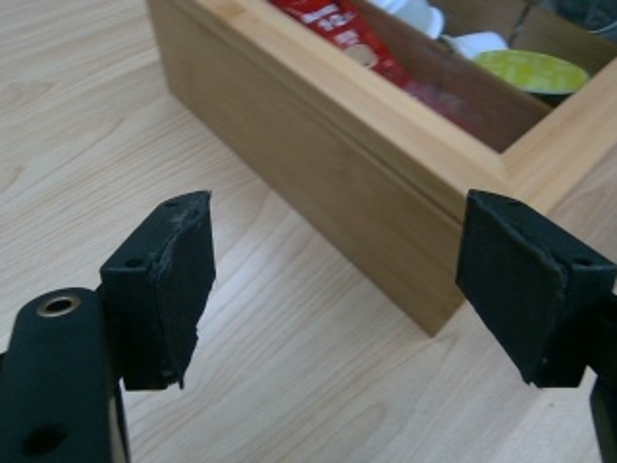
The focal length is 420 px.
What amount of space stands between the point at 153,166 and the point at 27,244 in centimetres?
7.6

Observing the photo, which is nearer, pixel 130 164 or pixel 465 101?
pixel 465 101

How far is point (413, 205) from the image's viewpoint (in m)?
0.152

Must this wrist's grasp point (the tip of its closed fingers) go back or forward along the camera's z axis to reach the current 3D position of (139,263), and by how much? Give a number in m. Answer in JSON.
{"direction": "back", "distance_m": 0.036}

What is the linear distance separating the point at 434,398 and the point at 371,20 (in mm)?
188

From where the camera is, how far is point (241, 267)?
0.212m

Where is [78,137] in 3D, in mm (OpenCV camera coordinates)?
(-141, -57, 255)

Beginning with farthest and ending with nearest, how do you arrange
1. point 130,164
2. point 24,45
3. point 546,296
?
point 24,45 → point 130,164 → point 546,296

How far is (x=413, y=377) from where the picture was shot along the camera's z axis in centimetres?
18.5

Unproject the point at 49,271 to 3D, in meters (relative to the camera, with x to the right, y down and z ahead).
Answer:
(-0.128, 0.020, 0.205)

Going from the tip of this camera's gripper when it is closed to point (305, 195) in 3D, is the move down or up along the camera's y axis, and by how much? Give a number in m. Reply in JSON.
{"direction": "up", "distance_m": 0.020}

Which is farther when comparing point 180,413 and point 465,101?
point 465,101

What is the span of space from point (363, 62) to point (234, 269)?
0.384ft

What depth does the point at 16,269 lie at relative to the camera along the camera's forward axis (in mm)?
205

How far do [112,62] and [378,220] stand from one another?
239 mm

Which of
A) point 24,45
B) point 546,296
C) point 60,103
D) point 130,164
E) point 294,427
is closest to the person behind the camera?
point 546,296

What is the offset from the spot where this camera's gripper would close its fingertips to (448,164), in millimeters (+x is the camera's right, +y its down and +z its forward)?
(37, -24, 28)

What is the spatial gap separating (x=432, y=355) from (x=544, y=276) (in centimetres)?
12.5

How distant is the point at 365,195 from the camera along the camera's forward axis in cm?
17.3

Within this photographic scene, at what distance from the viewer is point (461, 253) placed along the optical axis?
4.28 inches

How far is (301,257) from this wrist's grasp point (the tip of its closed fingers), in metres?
0.106

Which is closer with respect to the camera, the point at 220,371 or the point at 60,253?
the point at 220,371

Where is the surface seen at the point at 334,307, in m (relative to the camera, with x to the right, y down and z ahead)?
(0.013, 0.037, 0.202)

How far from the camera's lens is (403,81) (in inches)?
8.22

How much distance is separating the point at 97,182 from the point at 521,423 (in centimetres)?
24.5

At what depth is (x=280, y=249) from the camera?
21.8 cm

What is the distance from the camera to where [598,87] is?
162 mm
